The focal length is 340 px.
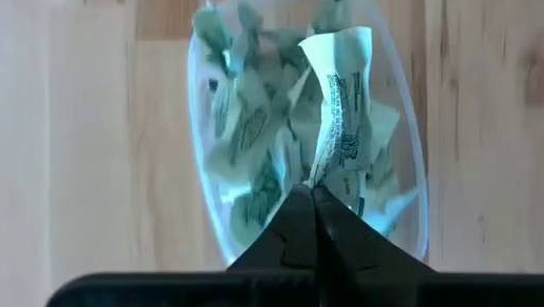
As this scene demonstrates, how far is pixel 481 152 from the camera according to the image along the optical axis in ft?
0.629

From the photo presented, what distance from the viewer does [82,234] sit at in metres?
0.205

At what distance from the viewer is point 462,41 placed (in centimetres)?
19.1

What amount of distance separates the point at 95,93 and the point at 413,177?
19.3 centimetres

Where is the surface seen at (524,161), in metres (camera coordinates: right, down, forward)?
(0.146, 0.005, 0.191)

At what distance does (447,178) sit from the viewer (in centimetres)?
19.3

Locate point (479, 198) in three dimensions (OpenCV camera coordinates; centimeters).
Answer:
(12.0, 2.6, 19.2)

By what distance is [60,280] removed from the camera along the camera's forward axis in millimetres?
206

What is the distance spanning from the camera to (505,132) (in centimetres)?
19.1

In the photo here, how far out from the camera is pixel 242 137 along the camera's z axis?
14.8 cm

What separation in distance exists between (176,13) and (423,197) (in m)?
0.179

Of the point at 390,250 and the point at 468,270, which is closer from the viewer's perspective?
the point at 390,250

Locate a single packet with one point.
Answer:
(341, 111)

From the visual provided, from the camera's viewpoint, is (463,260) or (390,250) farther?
(463,260)

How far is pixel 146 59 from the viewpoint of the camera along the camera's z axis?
201mm

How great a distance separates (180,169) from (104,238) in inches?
2.39

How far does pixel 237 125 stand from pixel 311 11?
9.3cm
